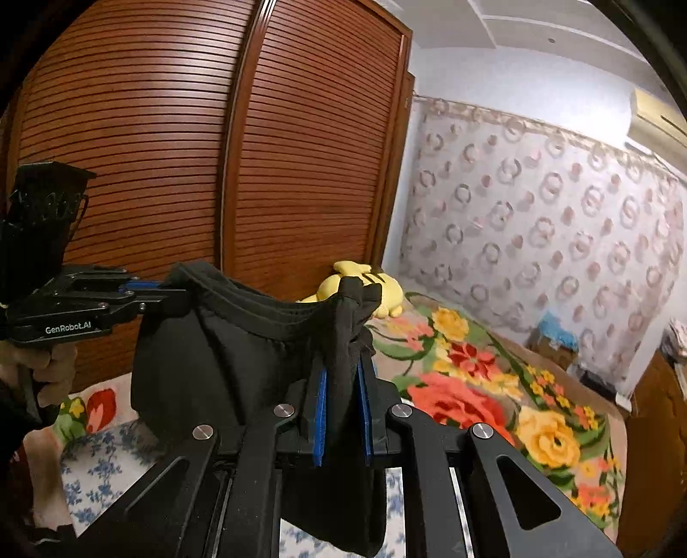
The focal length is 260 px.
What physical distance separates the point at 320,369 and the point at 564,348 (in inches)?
69.70

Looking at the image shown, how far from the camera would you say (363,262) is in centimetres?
124.5

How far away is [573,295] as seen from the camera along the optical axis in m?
1.27

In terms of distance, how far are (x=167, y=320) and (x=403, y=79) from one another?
1272mm

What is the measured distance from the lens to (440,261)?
1.95m

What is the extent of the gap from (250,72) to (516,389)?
4.415ft

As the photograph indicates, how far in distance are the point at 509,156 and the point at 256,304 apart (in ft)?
6.29

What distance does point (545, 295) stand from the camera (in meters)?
1.42

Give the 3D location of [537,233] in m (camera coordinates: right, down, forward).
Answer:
(1.267, -0.405, 1.383)

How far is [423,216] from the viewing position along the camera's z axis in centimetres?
197.1

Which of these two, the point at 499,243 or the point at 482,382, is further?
the point at 499,243

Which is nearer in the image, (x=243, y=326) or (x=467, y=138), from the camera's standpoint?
(x=243, y=326)

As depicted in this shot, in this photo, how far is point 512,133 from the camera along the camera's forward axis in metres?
1.30

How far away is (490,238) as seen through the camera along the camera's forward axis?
1628 millimetres

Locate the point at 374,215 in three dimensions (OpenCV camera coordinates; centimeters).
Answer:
(14.4, -35.3, 115.1)

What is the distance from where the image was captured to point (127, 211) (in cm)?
48.8

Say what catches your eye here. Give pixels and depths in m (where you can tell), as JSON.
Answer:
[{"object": "bed", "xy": [472, 378], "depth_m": 0.850}, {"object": "slatted wooden wardrobe", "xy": [172, 150], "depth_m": 0.510}, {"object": "pants", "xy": [223, 369]}]

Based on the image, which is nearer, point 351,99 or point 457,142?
point 351,99
